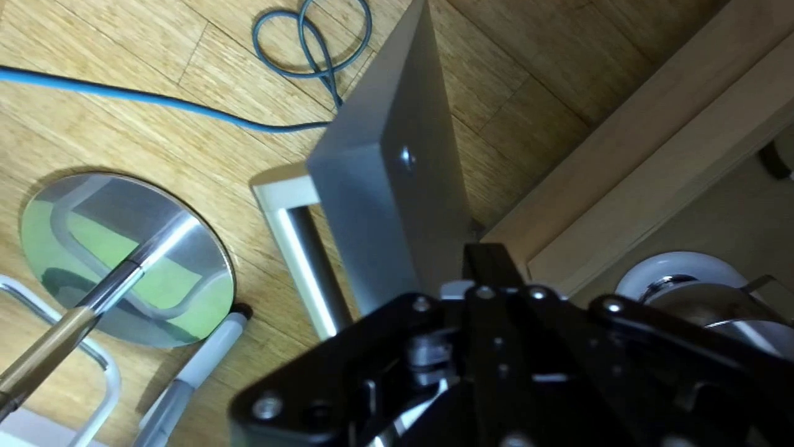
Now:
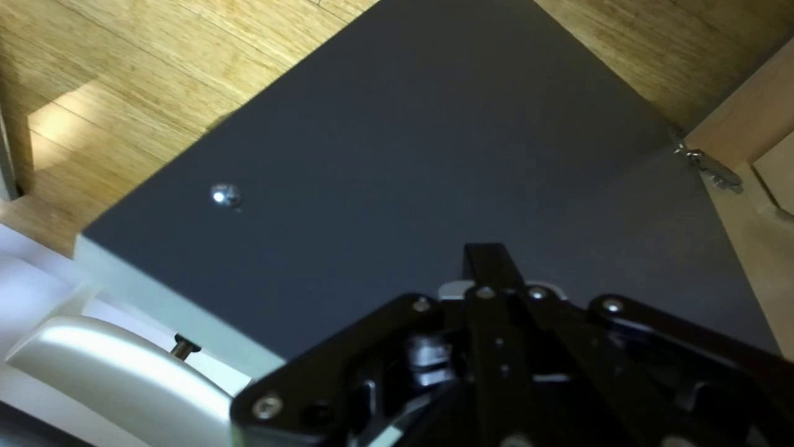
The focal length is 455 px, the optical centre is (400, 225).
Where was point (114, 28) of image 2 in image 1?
out of view
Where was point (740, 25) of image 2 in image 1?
[522, 157]
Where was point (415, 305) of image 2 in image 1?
on the gripper
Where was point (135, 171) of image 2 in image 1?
out of view
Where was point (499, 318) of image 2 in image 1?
on the gripper
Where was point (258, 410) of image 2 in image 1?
on the gripper
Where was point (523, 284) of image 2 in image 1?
on the gripper
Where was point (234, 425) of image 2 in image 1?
on the gripper
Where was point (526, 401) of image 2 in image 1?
on the gripper
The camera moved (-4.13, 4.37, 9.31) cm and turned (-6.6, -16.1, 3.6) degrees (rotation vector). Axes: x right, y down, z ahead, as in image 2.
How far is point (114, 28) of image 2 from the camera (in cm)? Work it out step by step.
Match in image 1: out of view, so can't triangulate
Depth by eye ≈ 93.7 cm
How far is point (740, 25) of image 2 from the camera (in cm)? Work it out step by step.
Match in image 1: (522, 157)
Lens distortion: small
With the camera's turn undone = (522, 157) rotated by (6.6, 16.1, -3.6) degrees = (673, 76)
Parallax in x = 673 − 740 = -67 px
Pixels from centre = 673 − 400 = 273 px
Depth = (focal length × move right − pixels from centre × move ahead) ÷ parallax = (455 × (-4.13) − 273 × 9.31) ÷ (-67) = (-1879.15 − 2541.63) ÷ (-67) = -4420.78 ÷ (-67) = 66.0 cm
